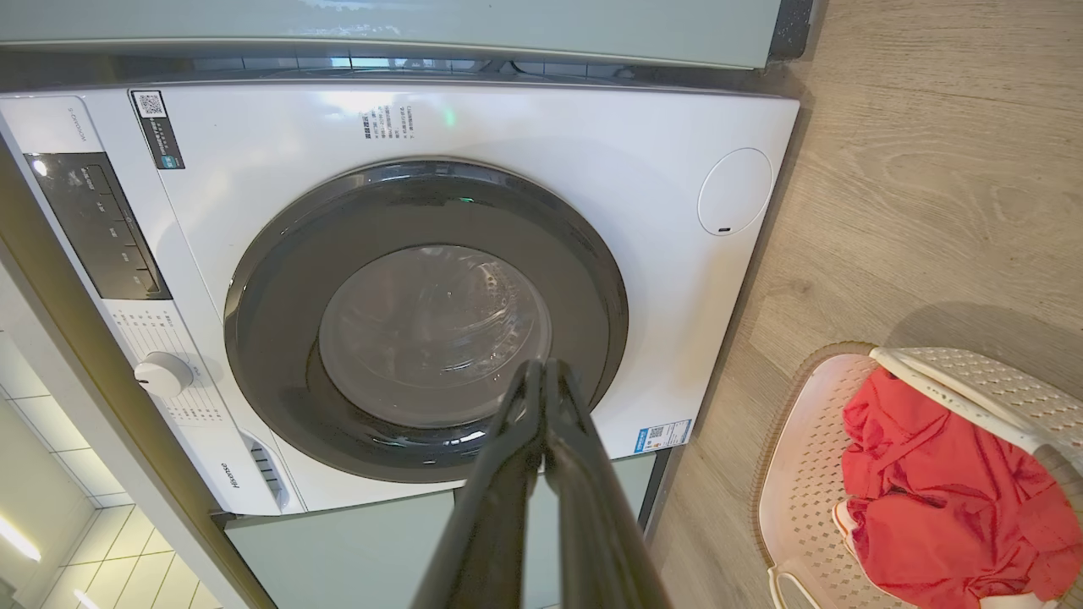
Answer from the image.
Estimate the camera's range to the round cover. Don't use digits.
twenty-two inches
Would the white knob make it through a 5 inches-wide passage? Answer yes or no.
yes
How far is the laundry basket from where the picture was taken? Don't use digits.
eighteen inches
